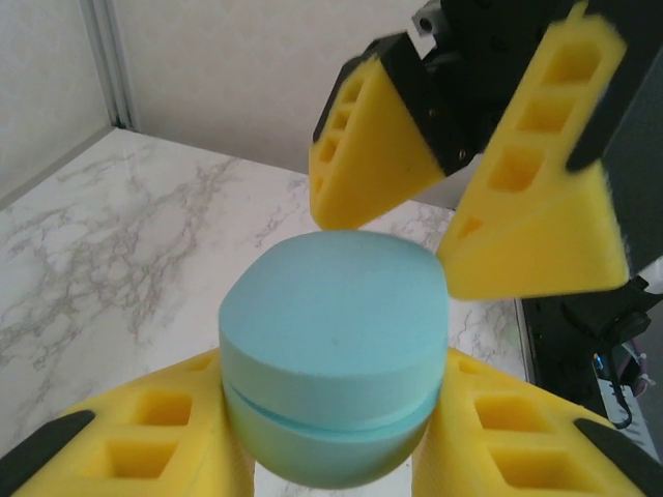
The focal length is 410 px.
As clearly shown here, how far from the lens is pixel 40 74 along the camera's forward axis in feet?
1.959

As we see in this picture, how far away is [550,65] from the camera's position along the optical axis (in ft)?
0.279

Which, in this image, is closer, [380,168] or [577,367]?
[380,168]

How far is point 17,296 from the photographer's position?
452mm

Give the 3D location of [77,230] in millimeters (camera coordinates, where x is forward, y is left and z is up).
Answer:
(538, 335, 24)

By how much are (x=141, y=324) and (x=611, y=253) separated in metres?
0.461

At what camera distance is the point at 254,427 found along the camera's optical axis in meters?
0.065

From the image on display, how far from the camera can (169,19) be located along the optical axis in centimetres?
66.0

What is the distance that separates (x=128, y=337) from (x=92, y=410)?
1.380ft

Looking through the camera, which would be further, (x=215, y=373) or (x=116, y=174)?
(x=116, y=174)

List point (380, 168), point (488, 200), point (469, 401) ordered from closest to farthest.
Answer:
1. point (469, 401)
2. point (488, 200)
3. point (380, 168)

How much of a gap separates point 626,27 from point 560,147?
0.024 meters

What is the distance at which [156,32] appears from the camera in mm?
679

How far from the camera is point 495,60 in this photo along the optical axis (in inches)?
5.35

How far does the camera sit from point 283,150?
0.777 m

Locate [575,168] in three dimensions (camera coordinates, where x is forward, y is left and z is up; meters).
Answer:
(0.073, -0.045, 0.015)

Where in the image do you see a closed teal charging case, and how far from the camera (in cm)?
(336, 353), 6.0 cm

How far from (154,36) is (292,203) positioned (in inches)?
14.82
